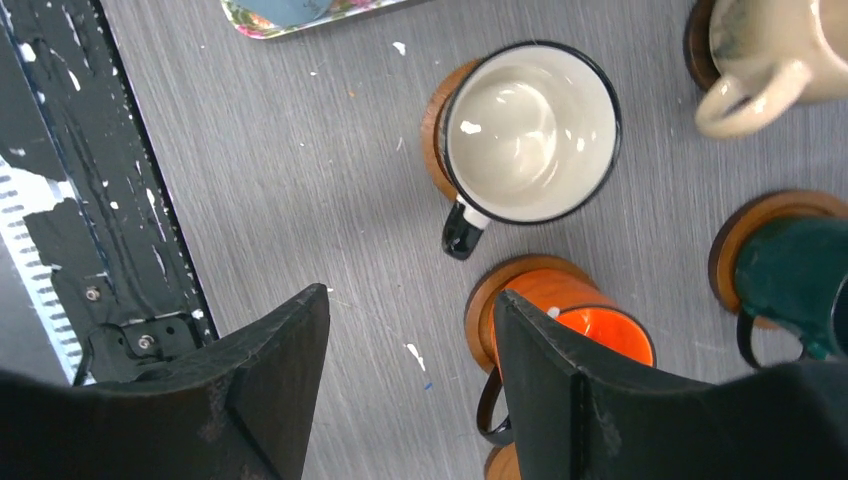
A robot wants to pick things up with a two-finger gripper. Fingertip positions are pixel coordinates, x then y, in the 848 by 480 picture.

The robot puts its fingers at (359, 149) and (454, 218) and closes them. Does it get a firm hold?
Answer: No

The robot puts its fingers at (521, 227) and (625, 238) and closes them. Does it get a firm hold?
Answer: No

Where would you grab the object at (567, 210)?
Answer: [[464, 217], [470, 50]]

